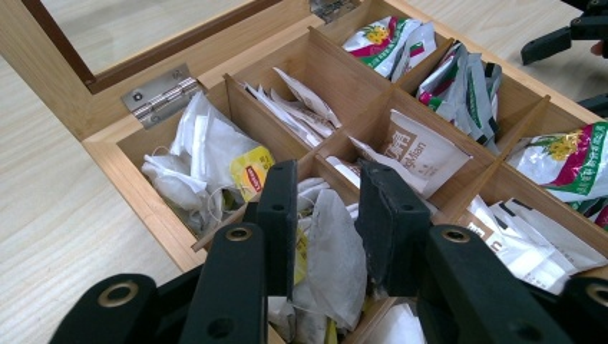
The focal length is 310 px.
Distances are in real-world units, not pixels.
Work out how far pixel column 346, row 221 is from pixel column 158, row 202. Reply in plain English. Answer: Straight-line distance, pixel column 346, row 221 to pixel column 158, row 202: 82 mm.
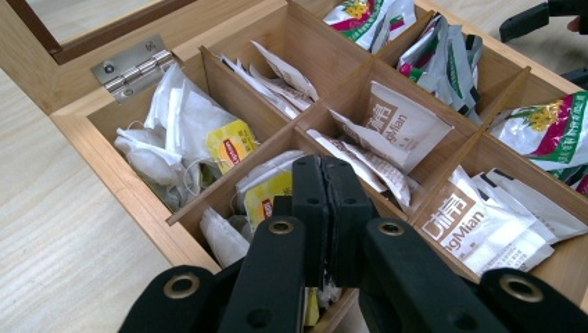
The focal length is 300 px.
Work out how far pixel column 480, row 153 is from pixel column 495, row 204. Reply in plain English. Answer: Straight-line distance, pixel column 480, row 153 to pixel column 495, row 204: 28 mm.
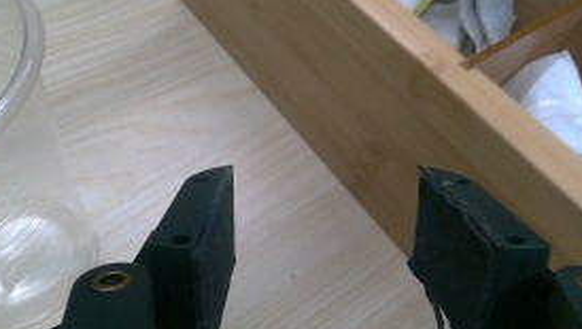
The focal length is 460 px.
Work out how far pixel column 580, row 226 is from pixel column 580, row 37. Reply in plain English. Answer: Straight-line distance, pixel column 580, row 226 to pixel column 580, row 37: 89 mm.
